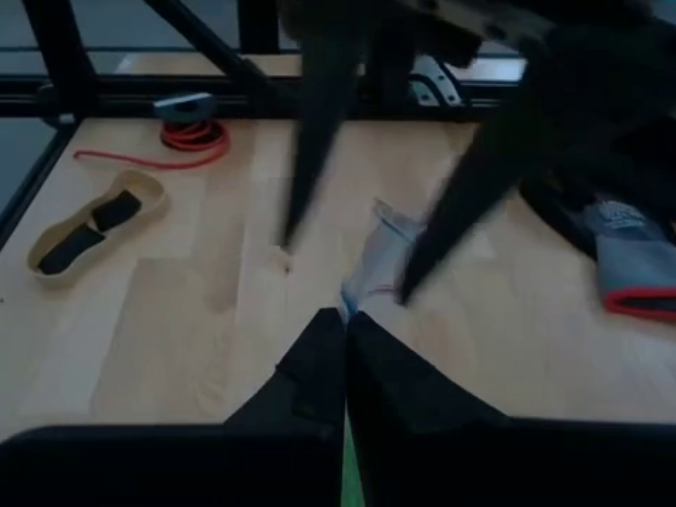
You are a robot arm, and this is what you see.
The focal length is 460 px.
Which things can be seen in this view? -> A red cord, a tan holder with two black pieces, a crumpled pale packet, a grey glove-like item, a wooden tabletop, black frame bars and dark gripper jaws.
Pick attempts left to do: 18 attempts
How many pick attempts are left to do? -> There are 18 pick attempts left to do.
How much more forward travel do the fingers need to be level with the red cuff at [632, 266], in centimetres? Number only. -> 23.7
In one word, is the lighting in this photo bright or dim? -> Dim
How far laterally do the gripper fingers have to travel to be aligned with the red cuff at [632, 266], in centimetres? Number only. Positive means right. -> +25.4
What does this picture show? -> A dim view from a gripper camera shows dark pointed jaws over a light wooden tabletop with a coiled red cord, a tan holder with black inserts, a crumpled pale packet and a grey glove-like item.
